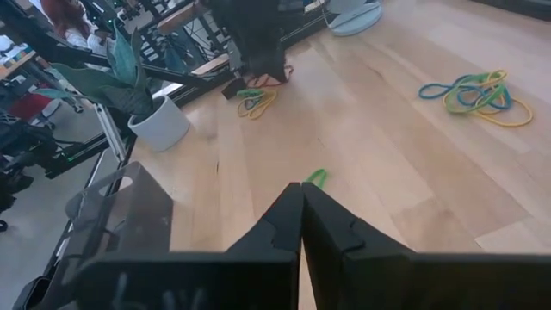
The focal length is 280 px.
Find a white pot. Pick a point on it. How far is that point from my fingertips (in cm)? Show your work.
Where the fingertips would meet: at (301, 201), depth ≈ 10.9 cm
White pot: at (164, 128), depth ≈ 54.1 cm
Ahead = object depth − fingertip depth = 54.1 − 10.9 = 43.2 cm
Right of the fingertips ≈ -22.3 cm
Down from the fingertips ≈ -6.7 cm
Straight-line distance = √(ahead² + right² + down²) = √(43.2² + (-22.3)² + (-6.7)²) = 49.1 cm
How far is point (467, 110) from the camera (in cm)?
30.4
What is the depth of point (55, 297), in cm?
33.3
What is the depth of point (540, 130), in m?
0.256
